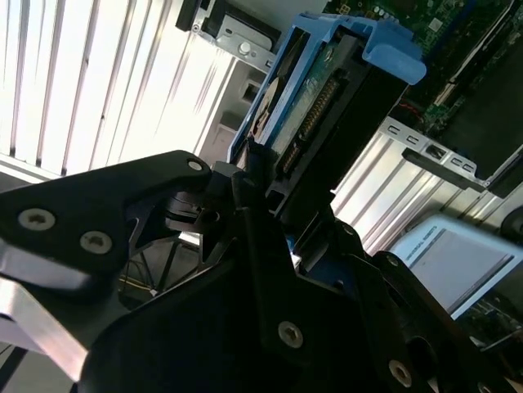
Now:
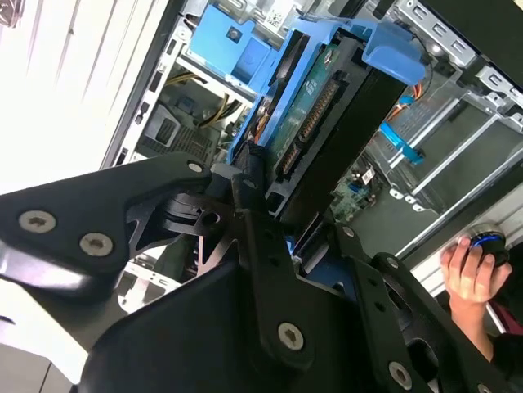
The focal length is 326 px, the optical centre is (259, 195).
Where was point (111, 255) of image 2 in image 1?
on the gripper
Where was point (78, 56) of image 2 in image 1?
out of view
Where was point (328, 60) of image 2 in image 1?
moved
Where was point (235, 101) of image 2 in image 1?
out of view
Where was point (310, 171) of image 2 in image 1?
moved
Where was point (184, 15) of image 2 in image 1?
out of view
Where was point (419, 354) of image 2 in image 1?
on the gripper
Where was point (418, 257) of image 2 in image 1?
out of view
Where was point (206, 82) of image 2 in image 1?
out of view
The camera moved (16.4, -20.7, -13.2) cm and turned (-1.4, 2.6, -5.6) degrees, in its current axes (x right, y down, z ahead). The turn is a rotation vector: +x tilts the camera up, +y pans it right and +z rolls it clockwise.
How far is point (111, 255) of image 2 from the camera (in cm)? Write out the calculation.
Same point in image 1: it moves with the camera, so can't triangulate
Depth ≈ 6.7 cm
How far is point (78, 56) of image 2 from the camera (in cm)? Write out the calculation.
Same point in image 1: out of view, so can't triangulate
Depth ≈ 43.1 cm
